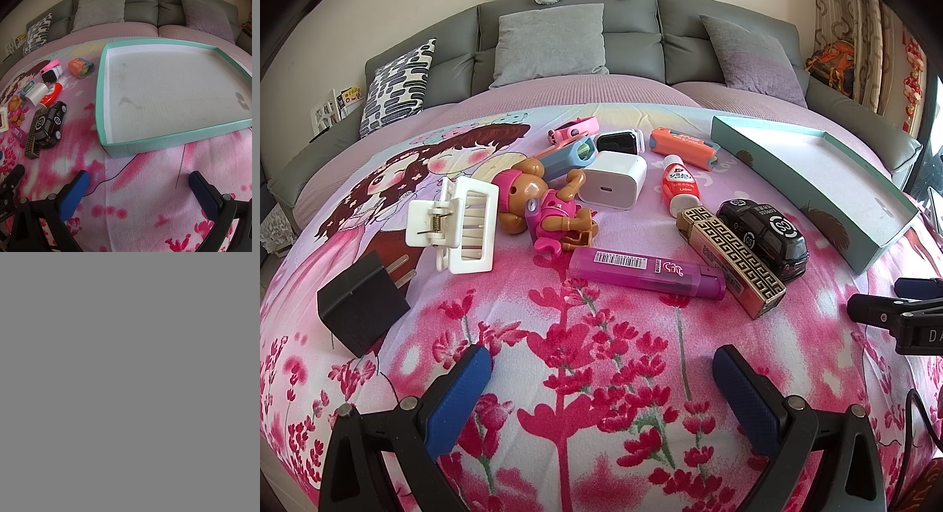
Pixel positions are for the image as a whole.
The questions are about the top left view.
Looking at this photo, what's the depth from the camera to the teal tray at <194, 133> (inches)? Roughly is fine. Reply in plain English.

Measured from the camera, the teal tray at <194, 133> is 3 inches away.

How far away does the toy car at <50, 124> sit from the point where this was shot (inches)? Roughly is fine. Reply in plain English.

Seen from the camera, the toy car at <50, 124> lies at a depth of 5 inches.

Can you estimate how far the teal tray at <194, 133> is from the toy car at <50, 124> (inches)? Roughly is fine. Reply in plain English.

The distance separating the toy car at <50, 124> and the teal tray at <194, 133> is roughly 6 inches.

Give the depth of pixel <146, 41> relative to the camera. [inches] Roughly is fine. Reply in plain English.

The z-distance from the camera to pixel <146, 41> is 8 inches.

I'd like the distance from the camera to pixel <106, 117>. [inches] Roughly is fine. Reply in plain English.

The image puts pixel <106, 117> at a depth of 5 inches.

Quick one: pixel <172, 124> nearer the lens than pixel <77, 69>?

Yes.

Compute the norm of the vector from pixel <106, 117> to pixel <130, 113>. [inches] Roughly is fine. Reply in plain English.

The distance of pixel <106, 117> from pixel <130, 113> is about 1 inch.

